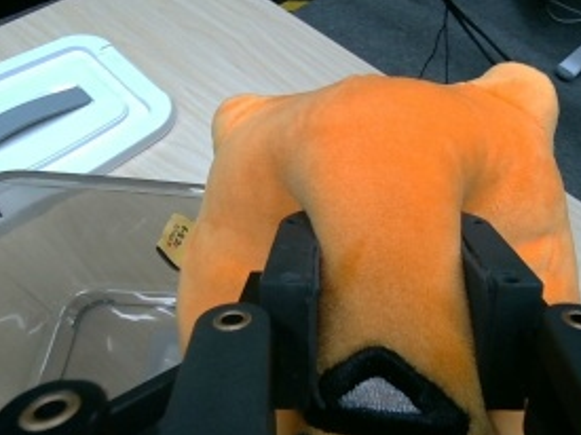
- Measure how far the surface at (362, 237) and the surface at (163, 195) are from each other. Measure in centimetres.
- Approximately 21.9 cm.
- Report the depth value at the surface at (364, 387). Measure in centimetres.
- Approximately 7.5 cm.
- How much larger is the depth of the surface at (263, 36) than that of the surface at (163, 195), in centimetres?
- Approximately 26.8 cm.
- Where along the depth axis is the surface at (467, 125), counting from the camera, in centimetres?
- Approximately 9.7 cm.
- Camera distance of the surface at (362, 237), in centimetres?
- Approximately 8.1 cm.
